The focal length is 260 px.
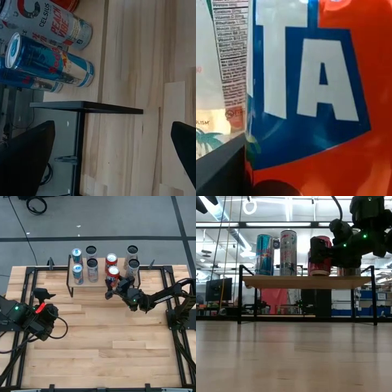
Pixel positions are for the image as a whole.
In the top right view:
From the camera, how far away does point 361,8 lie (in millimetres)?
51

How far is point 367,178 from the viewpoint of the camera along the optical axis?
6.4 centimetres

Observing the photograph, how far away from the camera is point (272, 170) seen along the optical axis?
2.77 inches

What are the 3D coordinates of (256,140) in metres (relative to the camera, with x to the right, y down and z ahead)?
(-0.010, 0.011, 0.072)

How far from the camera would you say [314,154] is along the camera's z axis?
6.4 cm

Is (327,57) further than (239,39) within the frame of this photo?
No

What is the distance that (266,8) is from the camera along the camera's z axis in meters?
0.06

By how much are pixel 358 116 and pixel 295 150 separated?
0.02 m

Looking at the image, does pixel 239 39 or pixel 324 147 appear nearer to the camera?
pixel 324 147

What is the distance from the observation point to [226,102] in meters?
0.15

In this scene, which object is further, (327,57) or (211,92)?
(211,92)

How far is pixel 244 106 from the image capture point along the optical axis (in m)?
0.16

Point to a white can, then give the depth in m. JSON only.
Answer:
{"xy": [204, 46], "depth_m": 0.140}

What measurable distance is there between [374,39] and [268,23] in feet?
0.08

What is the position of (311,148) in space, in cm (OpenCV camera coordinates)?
(0.4, 1.2, 6.3)

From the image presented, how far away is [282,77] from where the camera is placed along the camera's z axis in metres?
0.06
